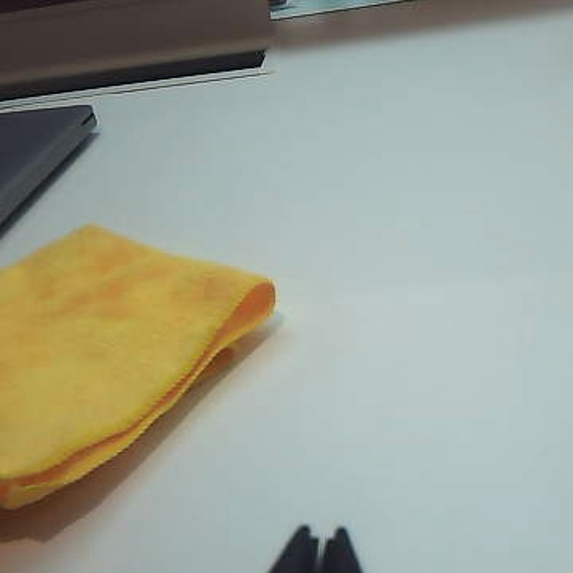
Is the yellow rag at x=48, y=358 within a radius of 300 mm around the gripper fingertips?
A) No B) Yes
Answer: B
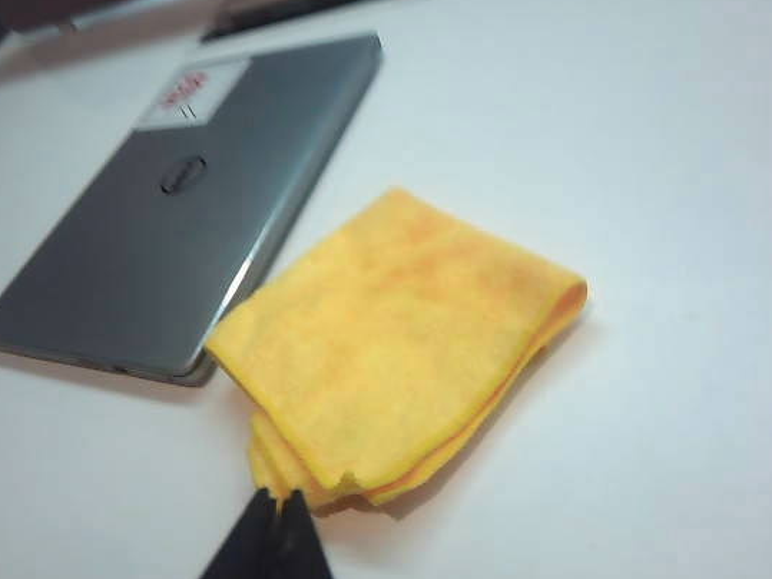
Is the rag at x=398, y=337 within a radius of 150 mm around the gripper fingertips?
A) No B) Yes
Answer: A
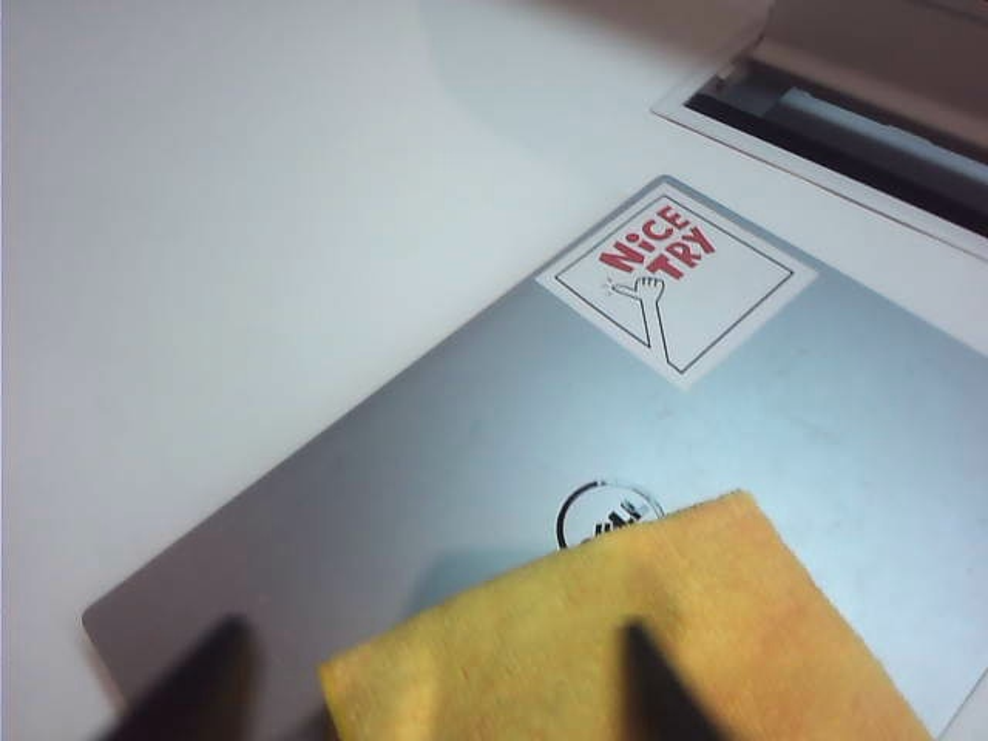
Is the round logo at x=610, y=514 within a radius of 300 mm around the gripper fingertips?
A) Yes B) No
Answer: A
